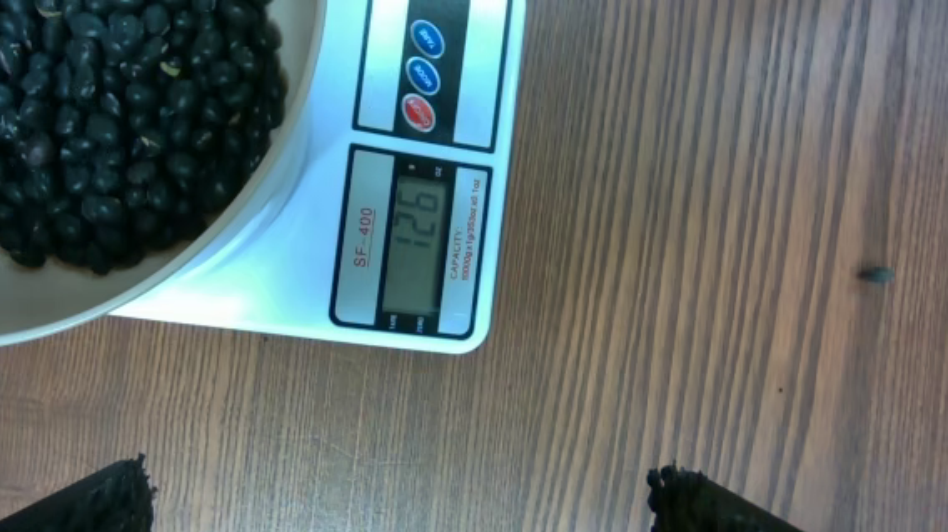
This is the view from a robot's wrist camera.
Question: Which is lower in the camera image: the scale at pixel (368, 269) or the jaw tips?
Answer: The jaw tips.

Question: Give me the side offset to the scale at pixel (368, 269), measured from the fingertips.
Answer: Left: 0.017 meters.

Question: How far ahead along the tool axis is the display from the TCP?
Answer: About 0.120 meters.

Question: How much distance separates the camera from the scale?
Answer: About 0.202 meters.

